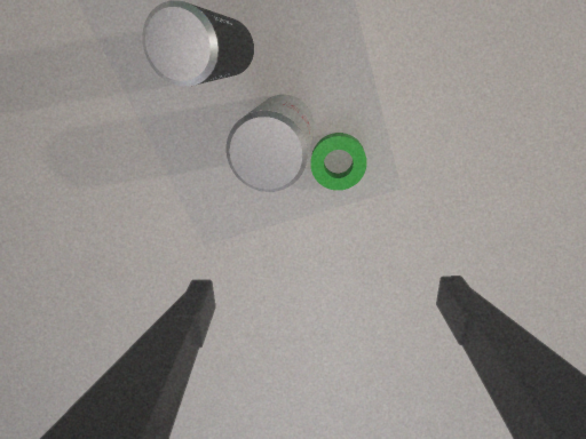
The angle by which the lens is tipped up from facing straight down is 26°.
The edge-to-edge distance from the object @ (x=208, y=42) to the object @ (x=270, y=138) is 3.5 centimeters.
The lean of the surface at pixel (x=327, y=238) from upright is 90°.
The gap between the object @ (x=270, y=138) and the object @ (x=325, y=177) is 0.8 centimeters.
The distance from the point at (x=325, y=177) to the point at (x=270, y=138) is 12.9 centimeters.
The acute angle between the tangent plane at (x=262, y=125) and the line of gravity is 90°.
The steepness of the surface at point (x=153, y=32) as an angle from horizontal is 0°.
